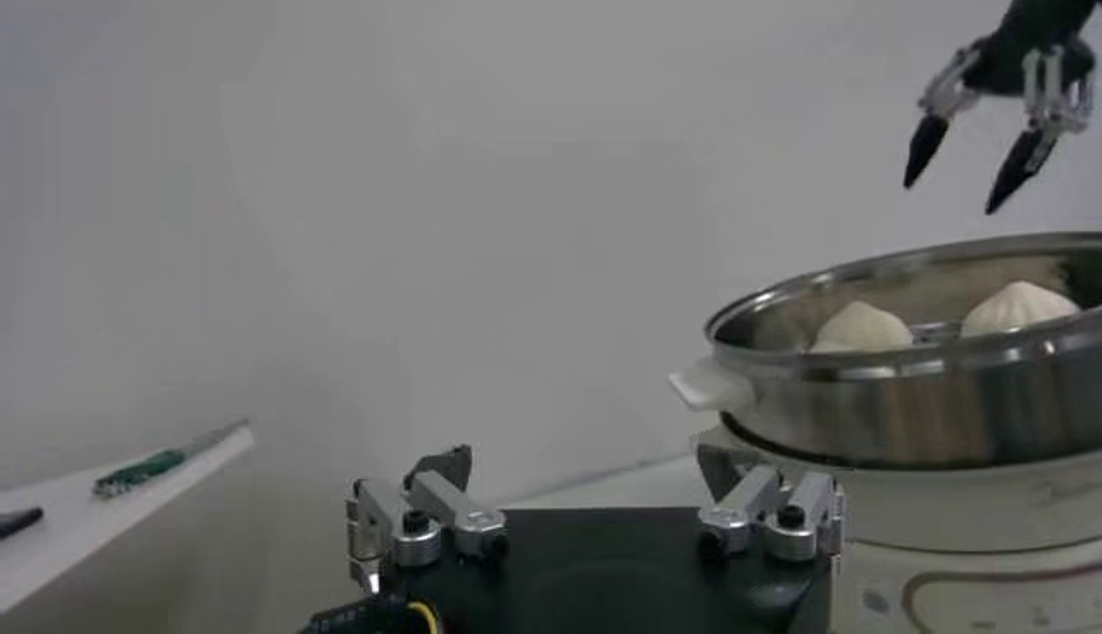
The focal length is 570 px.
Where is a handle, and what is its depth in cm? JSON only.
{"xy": [713, 390], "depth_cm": 39.9}
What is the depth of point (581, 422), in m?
0.74
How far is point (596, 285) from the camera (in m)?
0.71
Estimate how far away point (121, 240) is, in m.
0.64
